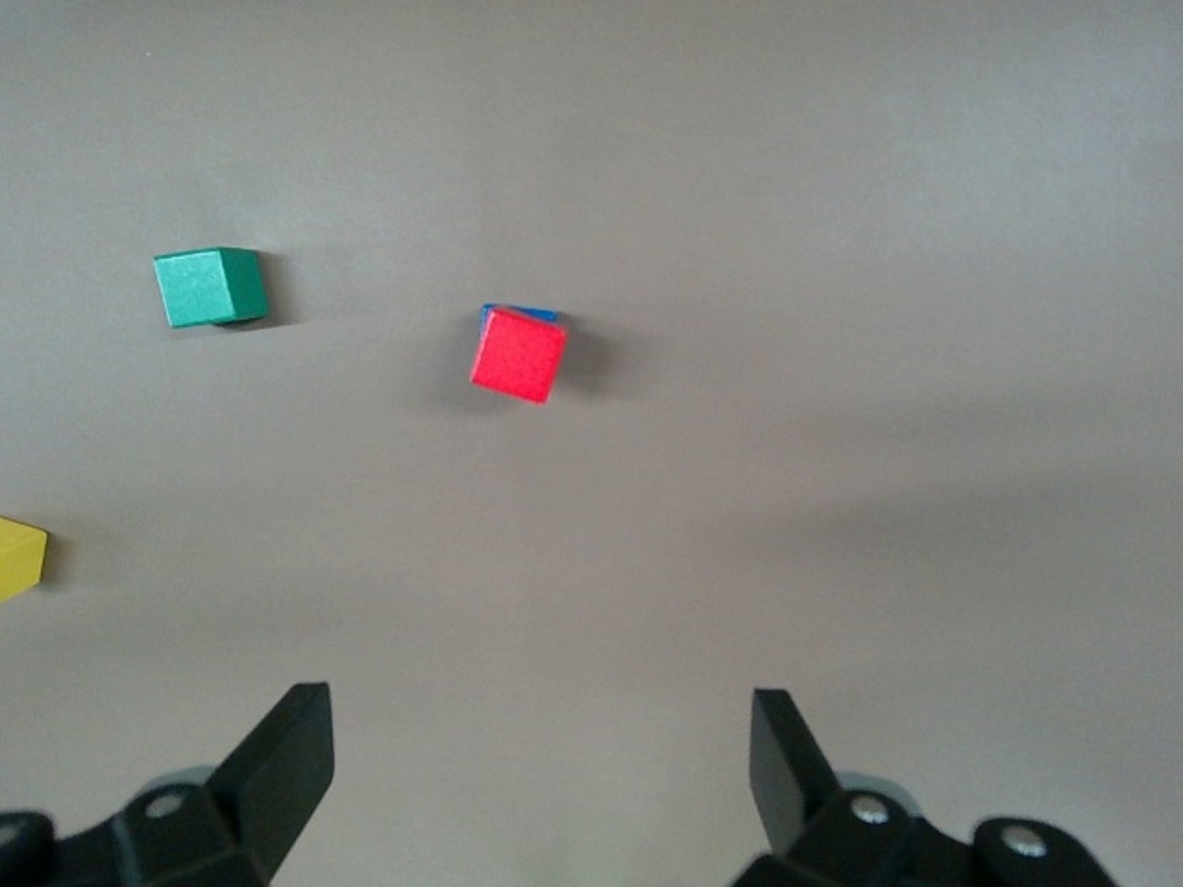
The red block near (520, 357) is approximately 5.2 cm in width.
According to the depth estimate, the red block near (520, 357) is 44.3 cm from the camera.
